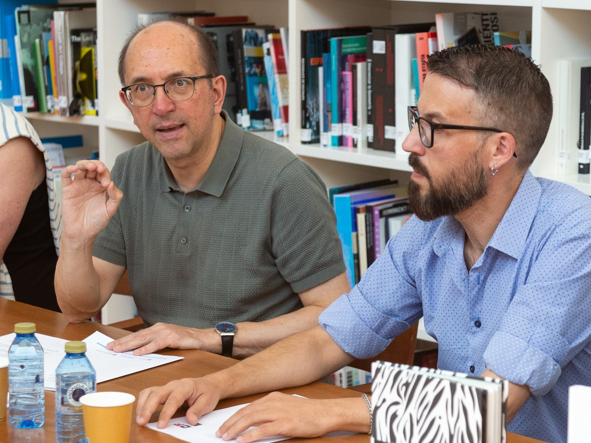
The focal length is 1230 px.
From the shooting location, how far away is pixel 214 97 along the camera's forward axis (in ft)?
8.64

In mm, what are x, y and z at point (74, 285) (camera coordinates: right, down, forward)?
(-444, 129, 2500)

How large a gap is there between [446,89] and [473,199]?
0.19 meters

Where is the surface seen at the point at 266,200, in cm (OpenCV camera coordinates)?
(-6, -4, 257)

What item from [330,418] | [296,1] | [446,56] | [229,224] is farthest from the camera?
[296,1]

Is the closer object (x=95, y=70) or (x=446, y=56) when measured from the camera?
(x=446, y=56)

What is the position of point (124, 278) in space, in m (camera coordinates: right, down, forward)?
(-0.39, 0.13, 2.83)

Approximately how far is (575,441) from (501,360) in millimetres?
636

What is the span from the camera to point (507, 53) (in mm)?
2032

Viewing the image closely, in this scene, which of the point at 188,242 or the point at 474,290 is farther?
the point at 188,242

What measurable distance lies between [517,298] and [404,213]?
1.39 m

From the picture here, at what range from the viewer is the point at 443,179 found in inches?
79.1

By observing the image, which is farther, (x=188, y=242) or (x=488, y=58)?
(x=188, y=242)

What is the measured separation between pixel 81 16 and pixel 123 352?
2.17m

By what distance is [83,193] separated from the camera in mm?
2442

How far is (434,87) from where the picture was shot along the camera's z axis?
6.70 ft

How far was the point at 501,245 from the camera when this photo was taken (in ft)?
6.48

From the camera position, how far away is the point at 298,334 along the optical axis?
6.94 ft

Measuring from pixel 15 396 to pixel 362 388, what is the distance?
1055 mm

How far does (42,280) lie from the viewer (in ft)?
9.73

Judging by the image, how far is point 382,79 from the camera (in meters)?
3.21

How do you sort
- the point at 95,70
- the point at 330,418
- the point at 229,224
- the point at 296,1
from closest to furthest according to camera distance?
the point at 330,418, the point at 229,224, the point at 296,1, the point at 95,70

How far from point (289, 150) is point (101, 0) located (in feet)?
3.88
